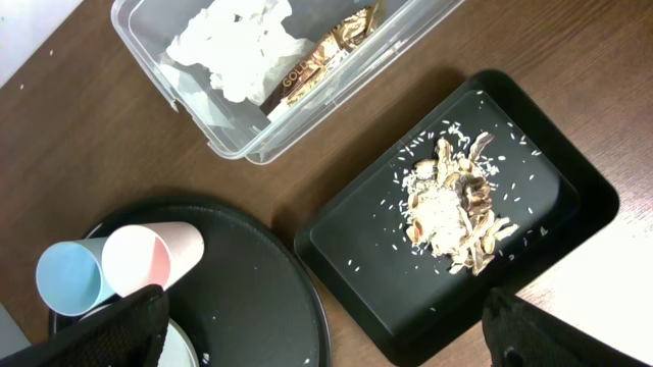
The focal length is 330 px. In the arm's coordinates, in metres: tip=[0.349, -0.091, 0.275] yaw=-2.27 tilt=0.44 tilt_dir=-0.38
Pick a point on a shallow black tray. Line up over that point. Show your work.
Shallow black tray: at (413, 305)
Where the gripper would land: (361, 209)
Gap right in the image ≈ 0.060 m
Gap up in the image ≈ -0.107 m
Image right, in the arm's axes = (cos(yaw), sin(yaw)) = (cos(-2.27), sin(-2.27)) = (-0.644, -0.765)
Image up, in the arm's axes = (-sin(yaw), cos(yaw)) = (0.765, -0.644)
Move = gap right × image right + gap up × image up = 0.060 × (-0.644, -0.765) + (-0.107) × (0.765, -0.644) = (-0.120, 0.023) m
Goal = tip + move = (0.349, -0.091) + (-0.120, 0.023) = (0.229, -0.068) m
Distance to move = √((-0.120)² + 0.023²) = 0.122 m
Lined up before the move (within 0.02 m)? 0.122 ≥ 0.02, so no
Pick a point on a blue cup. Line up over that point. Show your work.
Blue cup: at (73, 286)
Where the gripper would land: (361, 209)
Gap right in the image ≈ -0.304 m
Gap up in the image ≈ -0.084 m
Image right, in the arm's axes = (cos(yaw), sin(yaw)) = (cos(-2.27), sin(-2.27)) = (-0.644, -0.765)
Image up, in the arm's axes = (-sin(yaw), cos(yaw)) = (0.765, -0.644)
Move = gap right × image right + gap up × image up = -0.304 × (-0.644, -0.765) + (-0.084) × (0.765, -0.644) = (0.132, 0.287) m
Goal = tip + move = (0.349, -0.091) + (0.132, 0.287) = (0.481, 0.196) m
Distance to move = √(0.132² + 0.287²) = 0.316 m
Lined up before the move (within 0.02 m)? 0.316 ≥ 0.02, so no
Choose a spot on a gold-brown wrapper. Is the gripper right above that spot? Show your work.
Gold-brown wrapper: at (348, 35)
Where the gripper would land: (361, 209)
Gap right in the image ≈ -0.013 m
Gap up in the image ≈ 0.181 m
Image right, in the arm's axes = (cos(yaw), sin(yaw)) = (cos(-2.27), sin(-2.27)) = (-0.644, -0.765)
Image up, in the arm's axes = (-sin(yaw), cos(yaw)) = (0.765, -0.644)
Move = gap right × image right + gap up × image up = -0.013 × (-0.644, -0.765) + 0.181 × (0.765, -0.644) = (0.147, -0.107) m
Goal = tip + move = (0.349, -0.091) + (0.147, -0.107) = (0.496, -0.198) m
Distance to move = √(0.147² + (-0.107)²) = 0.182 m
Lined up (within 0.02 m)? 0.182 ≥ 0.02, so no
